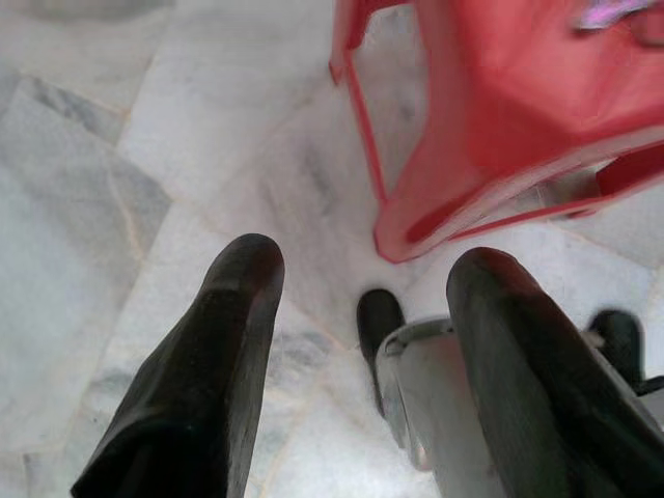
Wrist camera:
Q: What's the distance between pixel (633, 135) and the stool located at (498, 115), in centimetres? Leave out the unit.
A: 7.1
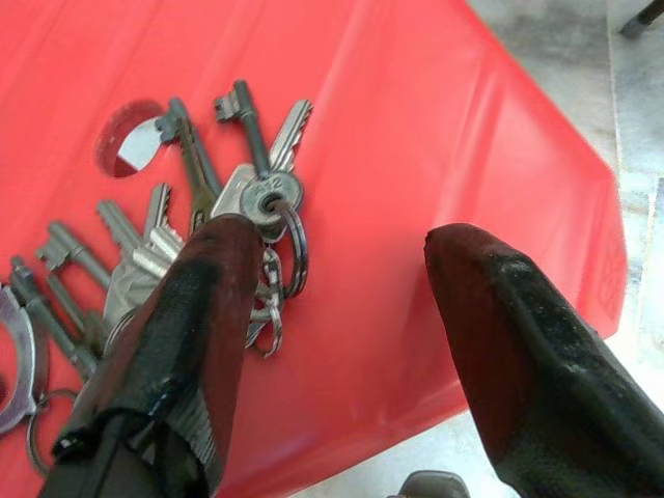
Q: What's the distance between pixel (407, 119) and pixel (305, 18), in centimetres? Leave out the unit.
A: 5.6
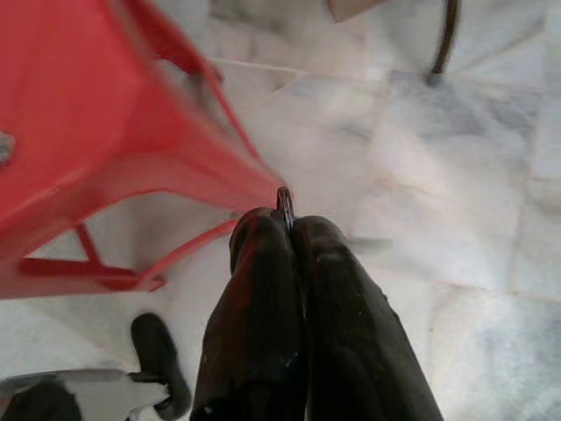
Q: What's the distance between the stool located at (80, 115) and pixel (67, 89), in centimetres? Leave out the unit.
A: 2.2
